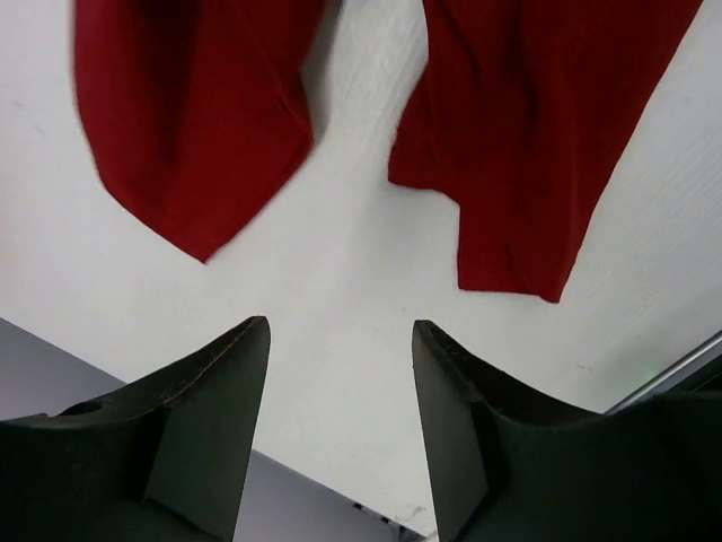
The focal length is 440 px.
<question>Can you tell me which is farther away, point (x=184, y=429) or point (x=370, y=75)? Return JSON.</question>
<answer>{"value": "point (x=370, y=75)"}</answer>
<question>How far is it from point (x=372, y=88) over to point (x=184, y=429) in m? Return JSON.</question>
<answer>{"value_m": 0.167}</answer>
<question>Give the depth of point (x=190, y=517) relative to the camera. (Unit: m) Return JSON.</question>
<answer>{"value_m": 0.082}</answer>
